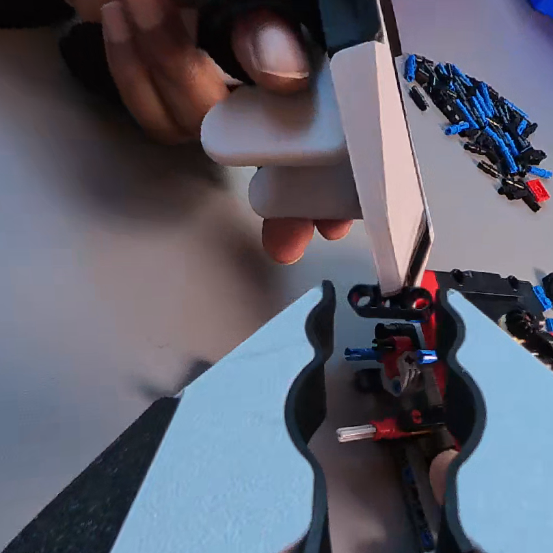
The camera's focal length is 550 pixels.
1. Okay, pixel (268, 111) versus pixel (393, 50): which one's closer to the camera?
pixel (268, 111)
2. Checking: how far is pixel (397, 370) from my camera right now (millimetres)? Digits only.
208
3. I want to know how far pixel (496, 196) is from the camera. (Unit: millimetres) Digits only.
340
